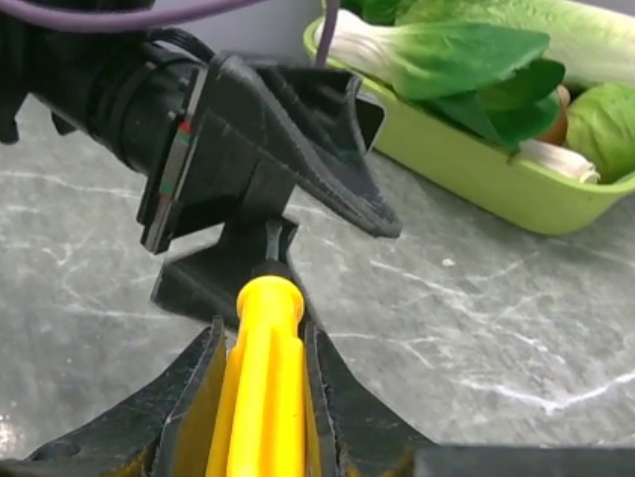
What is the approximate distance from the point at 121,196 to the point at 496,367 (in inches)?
13.50

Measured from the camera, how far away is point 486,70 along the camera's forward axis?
45.3cm

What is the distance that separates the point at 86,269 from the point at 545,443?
1.179 ft

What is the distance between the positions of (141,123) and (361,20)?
377 mm

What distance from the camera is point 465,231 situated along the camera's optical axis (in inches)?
21.72

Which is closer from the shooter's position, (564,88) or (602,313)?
(602,313)

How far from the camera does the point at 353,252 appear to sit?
1.675ft

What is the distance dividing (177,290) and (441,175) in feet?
1.27

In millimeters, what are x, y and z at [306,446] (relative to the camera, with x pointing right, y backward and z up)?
(-2, -113, -40)

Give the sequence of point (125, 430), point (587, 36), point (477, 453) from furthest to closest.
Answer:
1. point (587, 36)
2. point (125, 430)
3. point (477, 453)

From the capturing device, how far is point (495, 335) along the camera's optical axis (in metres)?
0.47

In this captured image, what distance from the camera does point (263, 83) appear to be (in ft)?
0.68

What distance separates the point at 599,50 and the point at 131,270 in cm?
47.2

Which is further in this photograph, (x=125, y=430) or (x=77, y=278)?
(x=77, y=278)

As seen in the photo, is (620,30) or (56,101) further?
(620,30)

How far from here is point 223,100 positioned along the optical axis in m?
0.21

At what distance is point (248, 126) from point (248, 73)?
0.057ft

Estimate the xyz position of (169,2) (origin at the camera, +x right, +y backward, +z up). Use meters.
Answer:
(-0.163, -0.655, 0.259)

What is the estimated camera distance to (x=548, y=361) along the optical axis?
45.7cm

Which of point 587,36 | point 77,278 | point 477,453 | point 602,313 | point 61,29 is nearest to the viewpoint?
point 477,453

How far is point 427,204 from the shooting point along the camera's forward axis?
22.50 inches

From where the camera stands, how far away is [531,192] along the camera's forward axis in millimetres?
511

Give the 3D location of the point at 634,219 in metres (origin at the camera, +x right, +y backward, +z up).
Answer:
(0.313, -0.602, 0.018)
